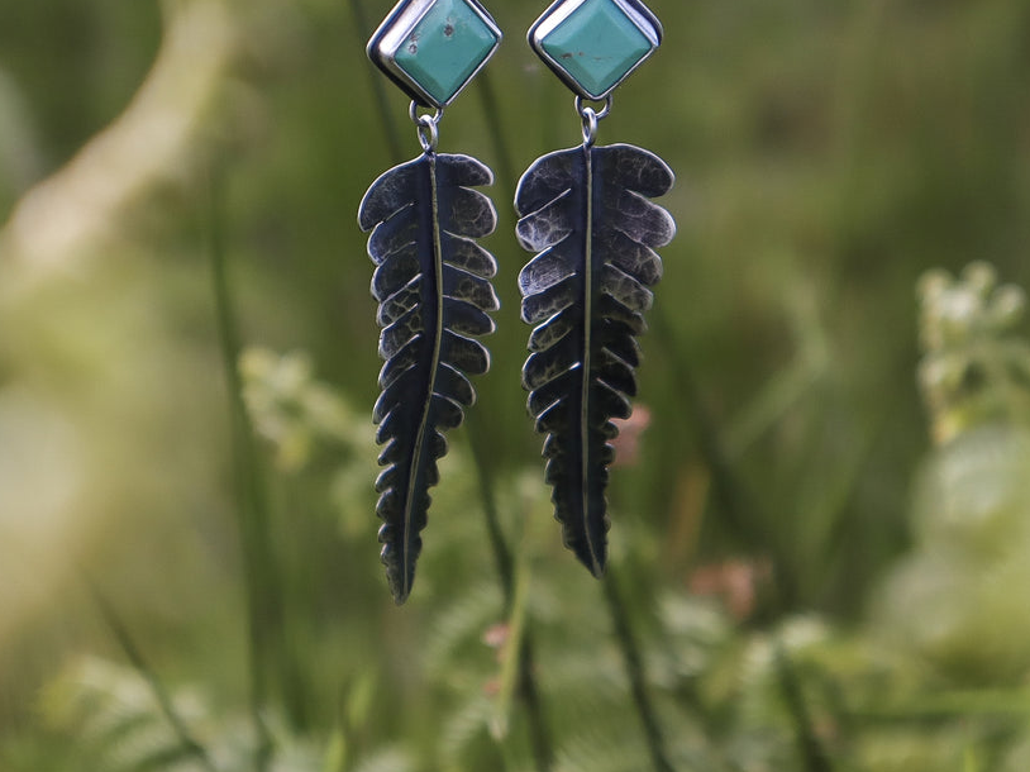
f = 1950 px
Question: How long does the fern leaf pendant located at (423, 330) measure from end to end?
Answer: 4.0 cm

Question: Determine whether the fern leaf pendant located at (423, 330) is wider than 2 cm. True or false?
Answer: False

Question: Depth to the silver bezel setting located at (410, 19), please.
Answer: 17.1 cm

